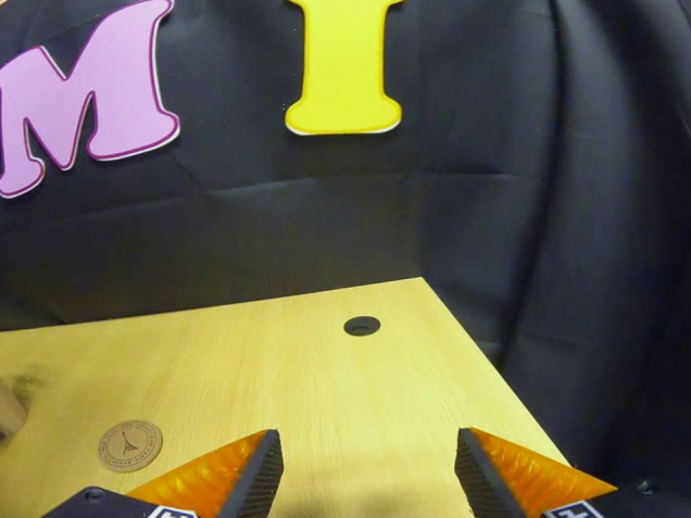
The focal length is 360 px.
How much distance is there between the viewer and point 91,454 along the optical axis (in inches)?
9.68

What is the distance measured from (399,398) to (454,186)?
36.7cm

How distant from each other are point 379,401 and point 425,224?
1.111 ft

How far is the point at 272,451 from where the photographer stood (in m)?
0.124

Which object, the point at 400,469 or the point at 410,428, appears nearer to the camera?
the point at 400,469

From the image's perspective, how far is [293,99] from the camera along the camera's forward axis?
0.441 meters

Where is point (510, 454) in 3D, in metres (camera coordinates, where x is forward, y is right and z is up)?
(0.100, 0.061, -0.081)

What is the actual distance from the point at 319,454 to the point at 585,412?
477 millimetres

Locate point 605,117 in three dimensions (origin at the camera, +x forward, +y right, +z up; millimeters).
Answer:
(353, 362, 238)

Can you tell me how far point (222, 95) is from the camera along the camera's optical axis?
422 millimetres

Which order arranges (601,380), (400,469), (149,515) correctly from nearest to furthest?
(149,515) → (400,469) → (601,380)

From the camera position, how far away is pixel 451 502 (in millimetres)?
204

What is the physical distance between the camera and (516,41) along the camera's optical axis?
0.399m

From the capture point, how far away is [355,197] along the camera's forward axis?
20.69 inches

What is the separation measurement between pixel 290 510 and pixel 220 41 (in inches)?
24.37

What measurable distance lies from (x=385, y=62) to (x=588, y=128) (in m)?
0.309

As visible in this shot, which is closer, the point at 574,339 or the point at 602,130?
the point at 602,130

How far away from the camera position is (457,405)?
0.316 m

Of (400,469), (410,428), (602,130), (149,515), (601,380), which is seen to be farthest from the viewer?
(601,380)

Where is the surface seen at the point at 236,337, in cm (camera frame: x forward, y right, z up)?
(47.9, -16.0, -12.7)

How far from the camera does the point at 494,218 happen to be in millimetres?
522

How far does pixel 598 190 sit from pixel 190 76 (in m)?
0.600

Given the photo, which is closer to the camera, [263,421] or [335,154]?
[263,421]
